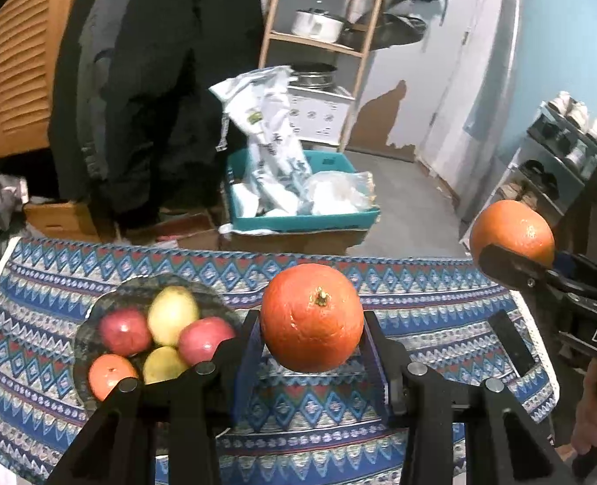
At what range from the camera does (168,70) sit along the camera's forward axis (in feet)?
1.31

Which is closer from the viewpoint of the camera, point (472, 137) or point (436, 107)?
point (472, 137)

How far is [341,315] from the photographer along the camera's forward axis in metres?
0.09

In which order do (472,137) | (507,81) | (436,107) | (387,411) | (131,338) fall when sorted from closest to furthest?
(387,411), (131,338), (507,81), (472,137), (436,107)

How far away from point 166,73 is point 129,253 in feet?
1.13

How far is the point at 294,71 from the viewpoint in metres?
0.72

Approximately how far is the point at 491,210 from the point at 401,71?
1.68 m

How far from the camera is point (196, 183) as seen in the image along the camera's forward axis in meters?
0.65

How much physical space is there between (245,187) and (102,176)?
357mm

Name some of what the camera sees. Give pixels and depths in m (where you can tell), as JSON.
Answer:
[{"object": "shoe rack", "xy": [557, 153]}, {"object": "wooden shelf", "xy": [323, 45], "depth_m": 0.604}, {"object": "dark glass bowl", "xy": [92, 320]}, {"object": "blue patterned tablecloth", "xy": [399, 456], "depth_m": 0.248}]

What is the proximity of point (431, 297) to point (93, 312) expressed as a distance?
565 mm

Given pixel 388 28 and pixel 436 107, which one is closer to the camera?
pixel 388 28

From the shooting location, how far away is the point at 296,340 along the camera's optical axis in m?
0.09

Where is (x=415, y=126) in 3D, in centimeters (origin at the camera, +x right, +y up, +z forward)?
(82.0, 82.7, 165.9)

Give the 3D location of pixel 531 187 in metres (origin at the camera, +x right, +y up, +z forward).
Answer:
(1.016, 0.247, 0.829)

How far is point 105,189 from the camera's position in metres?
0.52

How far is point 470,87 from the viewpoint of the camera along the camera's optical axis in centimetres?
128.0

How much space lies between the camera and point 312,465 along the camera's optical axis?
22.4cm
